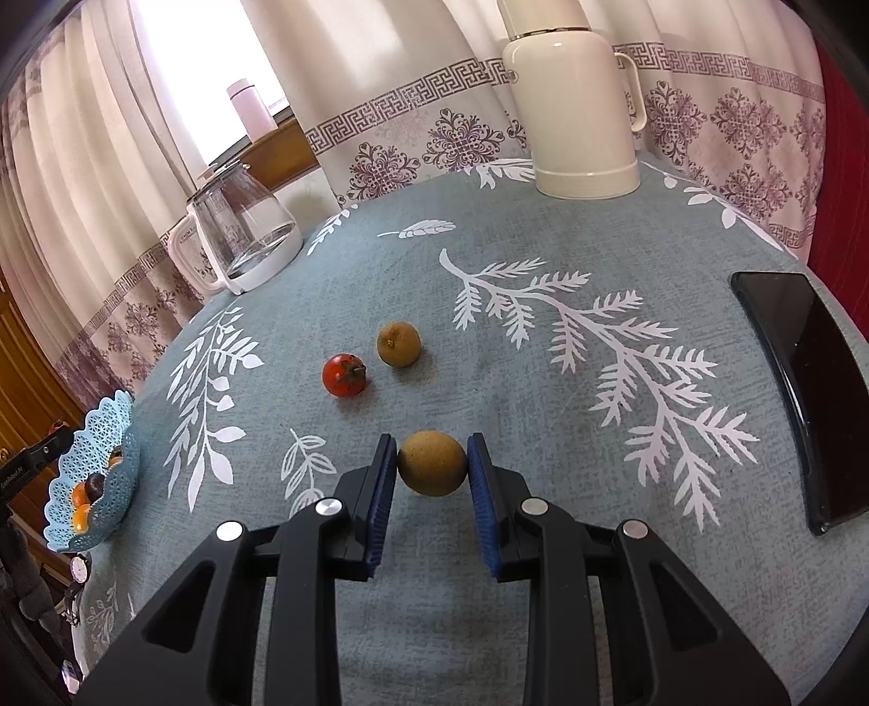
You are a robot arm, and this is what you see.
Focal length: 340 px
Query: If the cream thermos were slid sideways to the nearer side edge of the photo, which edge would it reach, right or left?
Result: right
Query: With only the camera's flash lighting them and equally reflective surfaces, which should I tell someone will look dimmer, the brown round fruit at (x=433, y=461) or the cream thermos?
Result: the cream thermos
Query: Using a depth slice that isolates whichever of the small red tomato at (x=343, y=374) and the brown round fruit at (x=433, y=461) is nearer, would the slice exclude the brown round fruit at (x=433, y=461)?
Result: no
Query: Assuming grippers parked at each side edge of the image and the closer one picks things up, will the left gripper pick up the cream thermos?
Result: no
